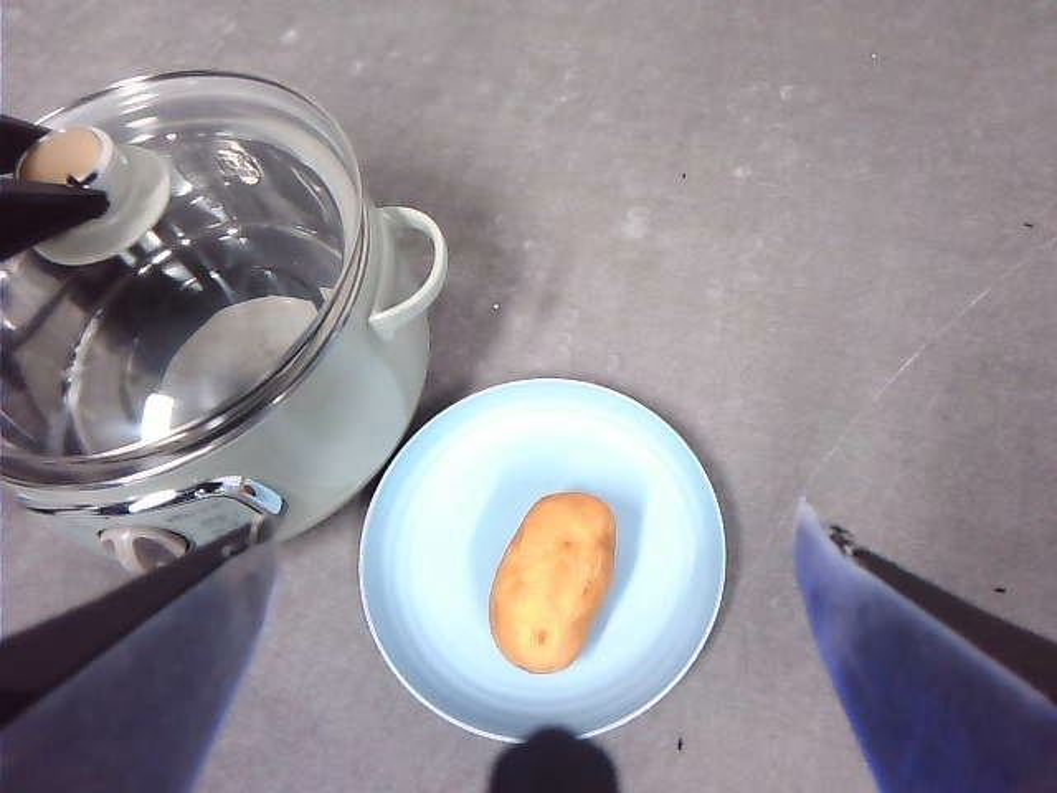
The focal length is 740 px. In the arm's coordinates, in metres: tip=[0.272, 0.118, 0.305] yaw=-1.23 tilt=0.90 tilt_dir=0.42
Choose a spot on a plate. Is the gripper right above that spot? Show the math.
Plate: pixel (661, 479)
Going straight down, the gripper lands at: (588, 725)
Error right in the image ≈ 0.046 m
Error up in the image ≈ 0.130 m
Image right, in the arm's axes = (cos(yaw), sin(yaw)) = (cos(-1.23), sin(-1.23)) = (0.334, -0.942)
Image up, in the arm's axes = (-sin(yaw), cos(yaw)) = (0.942, 0.334)
Move = error right × image right + error up × image up = 0.046 × (0.334, -0.942) + 0.130 × (0.942, 0.334) = (0.138, 0.000) m
Target = tip + move = (0.272, 0.118) + (0.138, 0.000) = (0.410, 0.118) m
Distance to move = √(0.138² + 0.000²) = 0.138 m
Lined up (within 0.02 m)? 0.138 ≥ 0.02, so no
